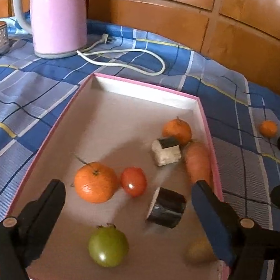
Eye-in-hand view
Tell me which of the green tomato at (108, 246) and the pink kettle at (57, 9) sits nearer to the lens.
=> The green tomato
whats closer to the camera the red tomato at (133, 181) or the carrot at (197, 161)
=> The red tomato
